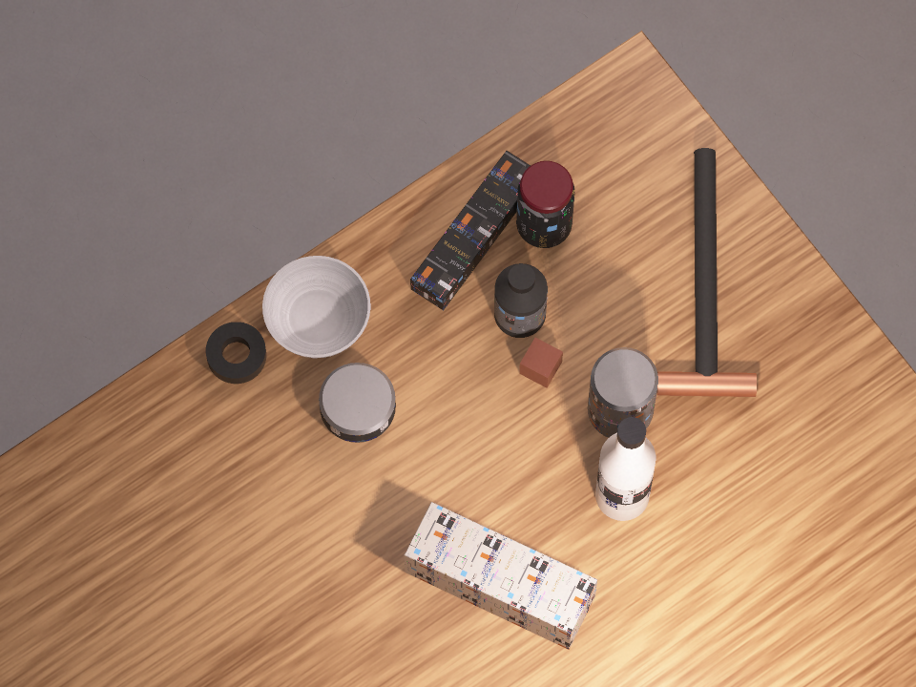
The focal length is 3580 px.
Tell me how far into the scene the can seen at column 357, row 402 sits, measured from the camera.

3.97 m.

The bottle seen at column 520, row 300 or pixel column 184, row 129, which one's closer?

The bottle seen at column 520, row 300.

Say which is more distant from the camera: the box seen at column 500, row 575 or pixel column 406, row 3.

Pixel column 406, row 3.

